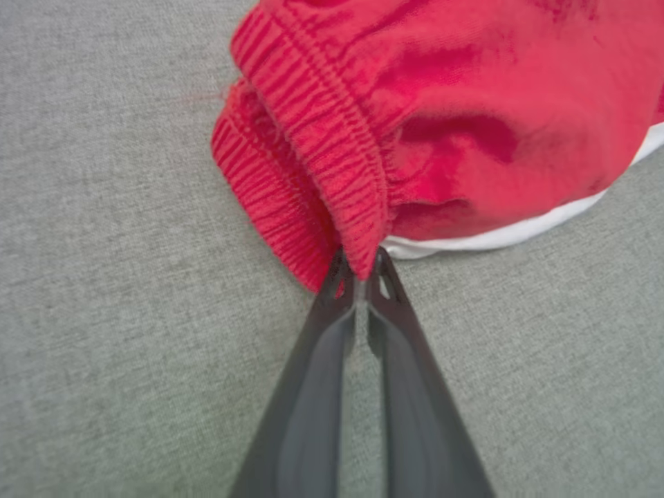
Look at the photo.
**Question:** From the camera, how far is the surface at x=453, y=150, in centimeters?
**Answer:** About 9.7 centimeters.

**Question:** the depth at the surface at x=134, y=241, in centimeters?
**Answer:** About 10.8 centimeters.

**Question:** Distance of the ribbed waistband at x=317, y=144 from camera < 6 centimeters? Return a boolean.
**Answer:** False

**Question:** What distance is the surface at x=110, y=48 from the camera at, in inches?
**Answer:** About 5.3 inches.

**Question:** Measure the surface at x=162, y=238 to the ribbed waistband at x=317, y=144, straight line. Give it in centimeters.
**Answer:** About 6.1 centimeters.

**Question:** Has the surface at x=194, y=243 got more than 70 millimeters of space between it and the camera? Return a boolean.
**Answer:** True

